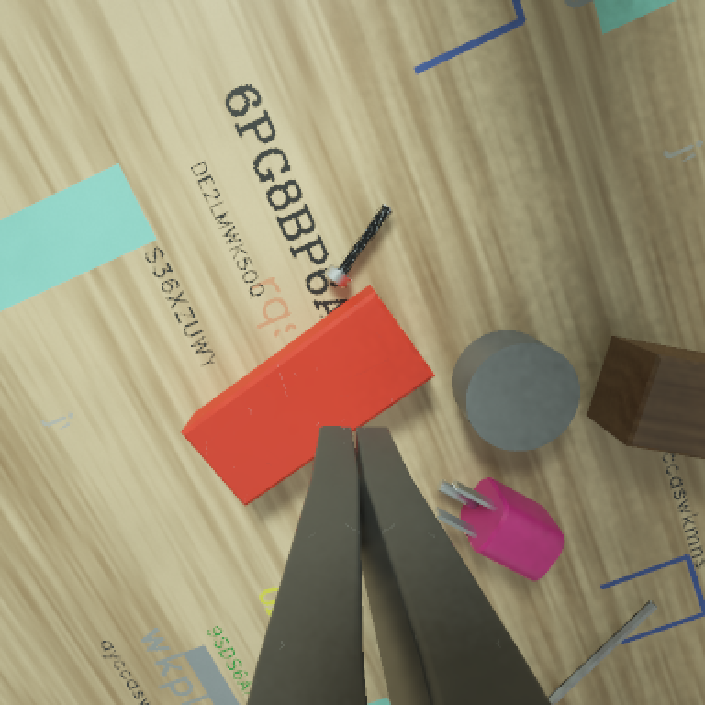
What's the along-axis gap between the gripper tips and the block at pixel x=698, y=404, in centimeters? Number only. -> 3.5
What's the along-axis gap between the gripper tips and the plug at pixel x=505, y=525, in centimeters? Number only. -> 3.5
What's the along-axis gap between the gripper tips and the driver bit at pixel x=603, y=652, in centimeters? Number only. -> 5.8
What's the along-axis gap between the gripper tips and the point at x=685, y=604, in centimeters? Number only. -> 6.1
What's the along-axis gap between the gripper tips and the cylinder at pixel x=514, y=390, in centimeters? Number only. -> 4.5
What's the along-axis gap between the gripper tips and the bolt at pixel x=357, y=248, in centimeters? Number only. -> 6.3
